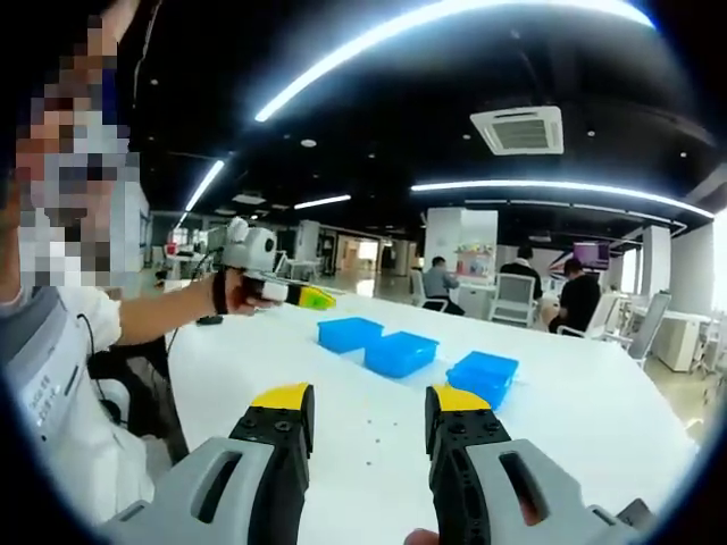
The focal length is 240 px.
What's the front-to-back distance from the spot at pixel x=556, y=168 to the spot at pixel x=470, y=252, relative to the camera? Give it in m. Digits only.
1.51
Judging from the image, how far is the spot at pixel x=257, y=209 from the spot at pixel x=420, y=181? Give it in m. Digits only.
3.73
I'd like to know how much farther the spot at pixel x=537, y=231 is than the spot at pixel x=320, y=372 from where the camera is. Give it in m. Digits only.
3.83
need distance the spot at pixel x=470, y=252 to the spot at pixel x=407, y=266
Give it in m. Digits only.
1.26
How distant is the spot at pixel x=537, y=231 from the spot at pixel x=556, y=168? Give it in m. Digits only.
2.23
Depth of the spot at pixel x=257, y=209 from the viewer? Give it in m. Digits only.
5.11
